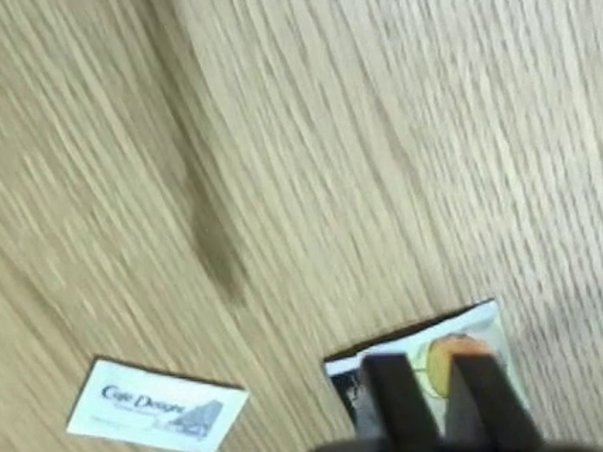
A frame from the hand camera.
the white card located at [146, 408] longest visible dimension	2.2 in
